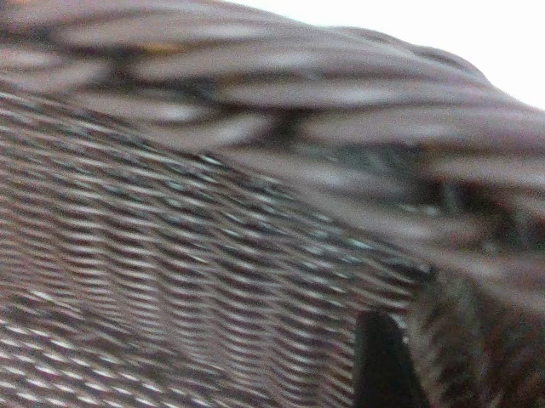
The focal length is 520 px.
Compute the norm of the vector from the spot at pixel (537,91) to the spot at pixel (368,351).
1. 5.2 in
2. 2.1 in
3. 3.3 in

3

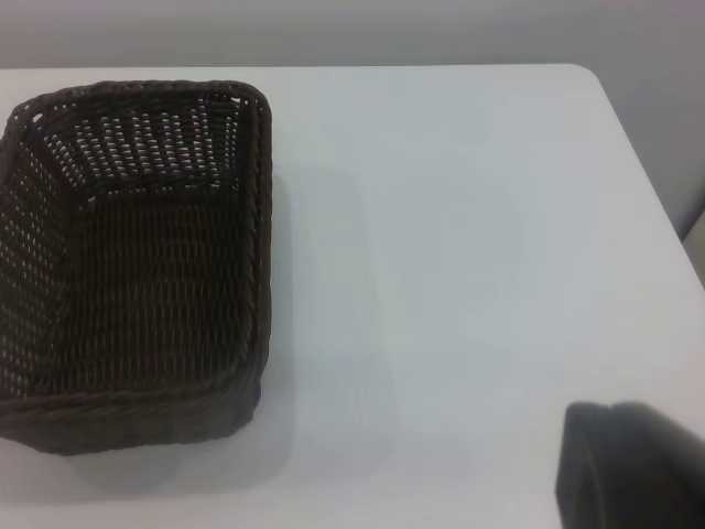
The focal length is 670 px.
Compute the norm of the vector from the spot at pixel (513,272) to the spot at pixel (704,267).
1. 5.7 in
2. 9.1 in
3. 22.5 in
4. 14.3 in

3

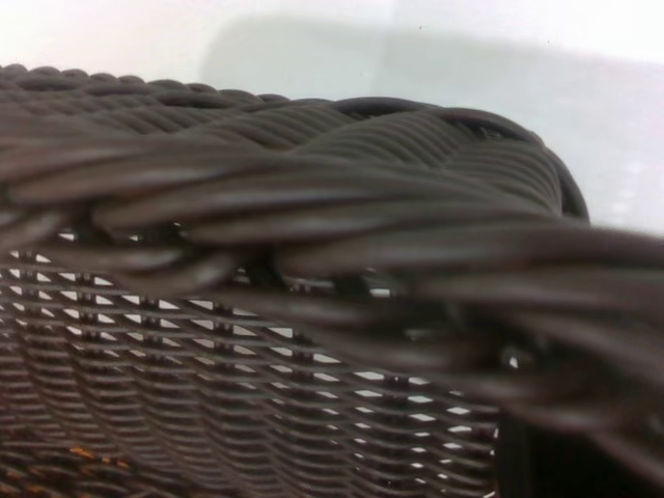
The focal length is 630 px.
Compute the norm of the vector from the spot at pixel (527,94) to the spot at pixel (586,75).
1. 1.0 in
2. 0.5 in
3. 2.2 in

1

